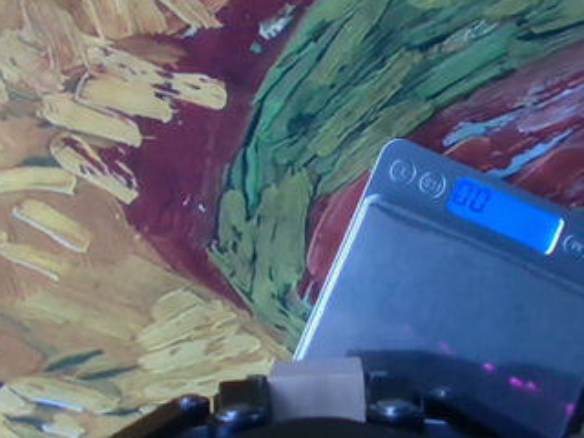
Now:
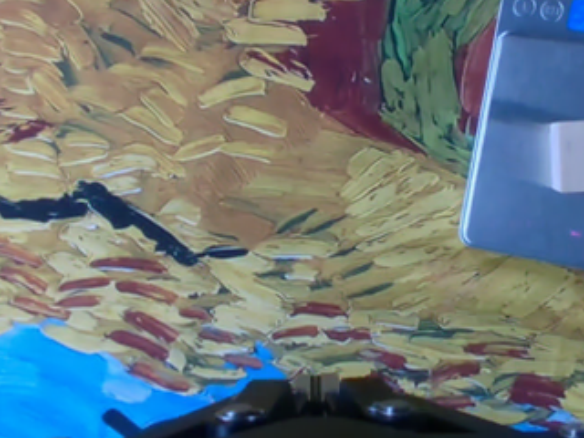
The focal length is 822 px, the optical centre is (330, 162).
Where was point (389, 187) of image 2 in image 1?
[198, 343]
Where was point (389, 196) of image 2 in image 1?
[195, 354]
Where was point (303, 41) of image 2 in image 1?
[137, 141]
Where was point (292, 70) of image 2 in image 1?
[115, 173]
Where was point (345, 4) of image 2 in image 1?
[197, 110]
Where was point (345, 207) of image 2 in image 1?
[139, 356]
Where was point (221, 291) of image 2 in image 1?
out of view
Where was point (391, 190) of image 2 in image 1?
[199, 348]
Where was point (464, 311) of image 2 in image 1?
out of view
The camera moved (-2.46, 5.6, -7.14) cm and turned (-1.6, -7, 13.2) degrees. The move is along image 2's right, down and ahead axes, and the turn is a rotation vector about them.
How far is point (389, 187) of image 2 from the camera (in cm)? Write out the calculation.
Match in image 1: (198, 343)
Lens distortion: small
Without the rotation = (198, 343) rotated by (1.6, 7, -13.2) degrees = (340, 331)
Disparity in y = 331 - 187 = 144 px
Pixels from centre = 331 - 162 = 169 px
Depth = (focal length × move down - pixels from centre × move ahead) / disparity = (822 × 5.6 - 169 × (-7.14)) / 144 = (4603.2 - (-1206.66)) / 144 = 5809.86 / 144 = 40.3 cm
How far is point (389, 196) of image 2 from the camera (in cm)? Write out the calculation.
Match in image 1: (195, 354)
Lens distortion: small
Without the rotation = (195, 354) rotated by (1.6, 7, -13.2) degrees = (340, 342)
Disparity in y = 342 - 196 = 146 px
Pixels from centre = 342 - 162 = 180 px
Depth = (focal length × move down - pixels from centre × move ahead) / disparity = (822 × 5.6 - 180 × (-7.14)) / 146 = (4603.2 - (-1285.2)) / 146 = 5888.4 / 146 = 40.3 cm
